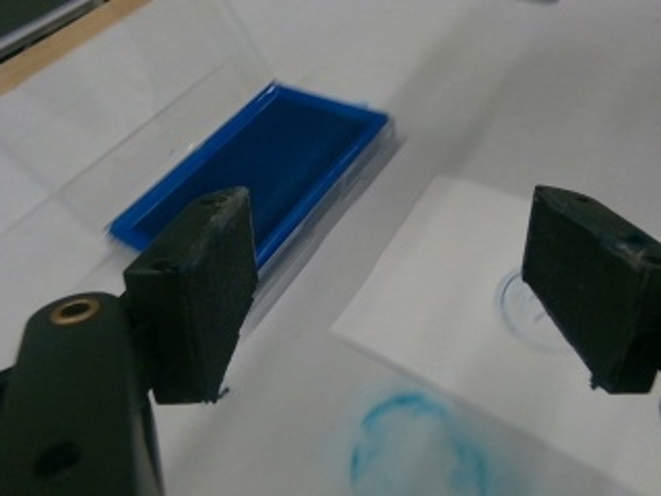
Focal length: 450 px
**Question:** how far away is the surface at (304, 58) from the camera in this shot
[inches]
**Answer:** 12.8

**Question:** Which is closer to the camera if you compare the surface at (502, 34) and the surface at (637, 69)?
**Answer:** surface at (637, 69)

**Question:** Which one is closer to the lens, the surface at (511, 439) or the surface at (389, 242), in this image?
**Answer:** surface at (511, 439)

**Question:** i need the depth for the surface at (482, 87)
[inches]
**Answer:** 10.7

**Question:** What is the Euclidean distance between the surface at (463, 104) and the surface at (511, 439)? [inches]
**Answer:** 7.6

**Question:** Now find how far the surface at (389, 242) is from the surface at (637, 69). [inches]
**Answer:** 7.8

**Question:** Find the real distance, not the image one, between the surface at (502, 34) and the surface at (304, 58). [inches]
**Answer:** 5.6

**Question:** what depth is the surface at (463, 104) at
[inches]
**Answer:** 10.4

